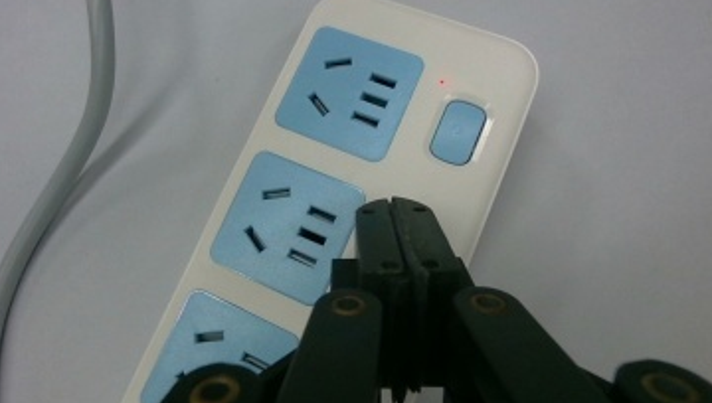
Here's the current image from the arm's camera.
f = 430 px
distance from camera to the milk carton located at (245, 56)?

This image doesn't seem to have a milk carton in it.

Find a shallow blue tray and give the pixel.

This image doesn't seem to have a shallow blue tray in it.

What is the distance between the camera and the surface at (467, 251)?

Looks like 0.110 meters.

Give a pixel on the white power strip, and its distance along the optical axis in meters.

(402, 147), 0.117 meters

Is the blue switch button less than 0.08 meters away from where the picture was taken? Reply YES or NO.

NO

